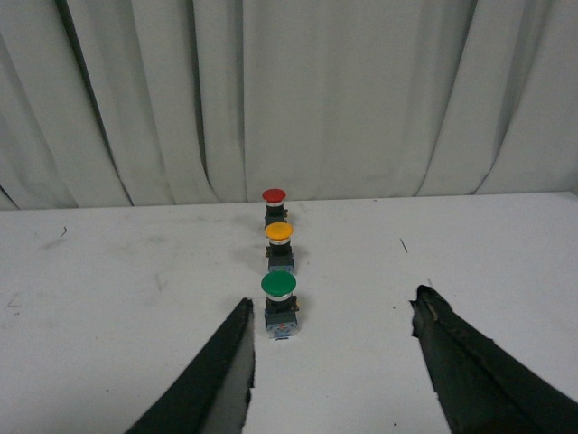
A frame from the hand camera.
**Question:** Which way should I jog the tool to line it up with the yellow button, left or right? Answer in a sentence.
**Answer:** That's left.

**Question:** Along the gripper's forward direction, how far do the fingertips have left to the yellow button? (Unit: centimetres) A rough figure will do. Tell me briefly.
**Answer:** 33 centimeters along the approach axis.

